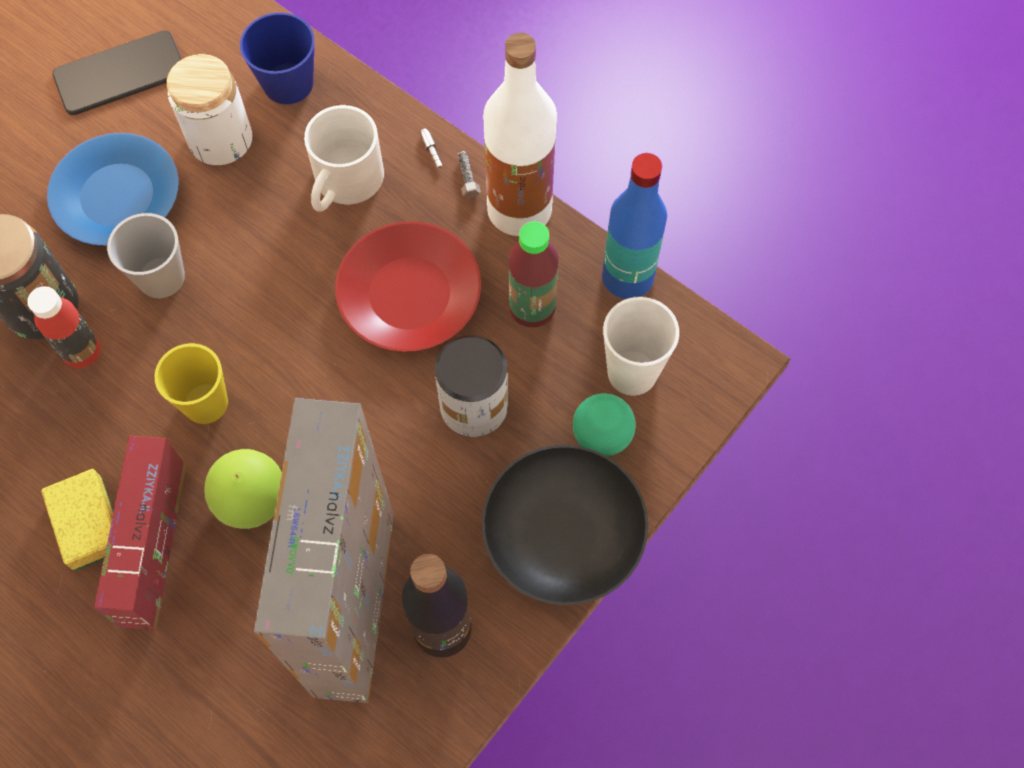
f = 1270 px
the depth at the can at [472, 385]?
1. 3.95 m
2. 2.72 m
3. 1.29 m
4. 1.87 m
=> 3.
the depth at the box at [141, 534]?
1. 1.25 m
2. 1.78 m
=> 1.
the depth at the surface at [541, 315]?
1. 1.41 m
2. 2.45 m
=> 1.
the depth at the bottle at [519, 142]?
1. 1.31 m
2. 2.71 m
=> 1.
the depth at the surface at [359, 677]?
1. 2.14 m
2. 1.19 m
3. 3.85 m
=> 2.
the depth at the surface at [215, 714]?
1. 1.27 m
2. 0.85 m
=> 1.
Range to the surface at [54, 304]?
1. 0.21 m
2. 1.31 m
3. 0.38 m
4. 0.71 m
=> 2.
